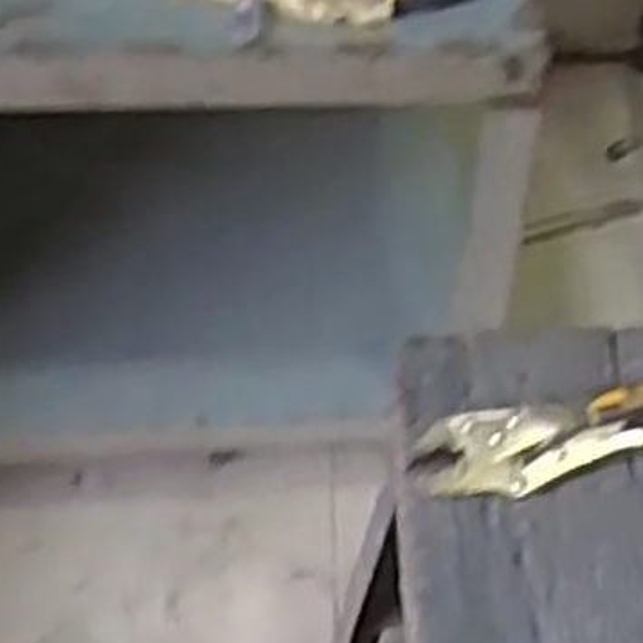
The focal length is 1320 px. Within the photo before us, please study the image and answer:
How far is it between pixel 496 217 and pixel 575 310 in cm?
47.3

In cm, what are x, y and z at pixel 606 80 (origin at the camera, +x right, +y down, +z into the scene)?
(35.1, -29.8, 162.1)

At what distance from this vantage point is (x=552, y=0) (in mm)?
1603

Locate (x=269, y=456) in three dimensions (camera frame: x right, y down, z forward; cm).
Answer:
(-4.9, 12.9, 127.4)

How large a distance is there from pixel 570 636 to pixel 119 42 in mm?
459

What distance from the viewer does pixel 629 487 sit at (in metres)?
0.807

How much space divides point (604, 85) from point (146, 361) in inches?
27.06

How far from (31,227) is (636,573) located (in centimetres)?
76.3

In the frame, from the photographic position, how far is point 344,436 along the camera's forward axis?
1.267 metres

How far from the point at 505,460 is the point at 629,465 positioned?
8.2 centimetres

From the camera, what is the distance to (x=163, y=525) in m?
1.250

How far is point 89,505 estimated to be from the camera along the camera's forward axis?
1.262 m

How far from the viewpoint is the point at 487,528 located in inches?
31.17

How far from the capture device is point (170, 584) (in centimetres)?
120.6

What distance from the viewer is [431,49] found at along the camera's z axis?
0.856 m

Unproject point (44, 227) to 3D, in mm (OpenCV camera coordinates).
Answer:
(-266, -89, 1332)

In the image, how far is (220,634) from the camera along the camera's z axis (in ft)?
3.890

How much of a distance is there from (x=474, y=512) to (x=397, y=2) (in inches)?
12.98
